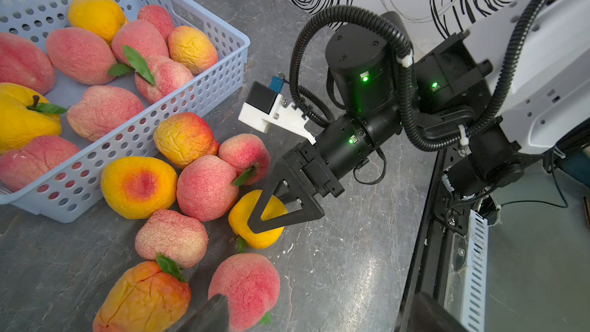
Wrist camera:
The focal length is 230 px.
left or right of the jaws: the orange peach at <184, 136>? left
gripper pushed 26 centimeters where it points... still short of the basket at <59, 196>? No.
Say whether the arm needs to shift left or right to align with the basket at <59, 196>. left
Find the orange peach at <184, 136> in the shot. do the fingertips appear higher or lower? Lower.
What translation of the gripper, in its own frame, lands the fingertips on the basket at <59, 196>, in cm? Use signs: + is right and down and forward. (-25.9, 3.0, 12.9)
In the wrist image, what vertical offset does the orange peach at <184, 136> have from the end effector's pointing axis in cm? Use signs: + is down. -0.4
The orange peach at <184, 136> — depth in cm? 27.5
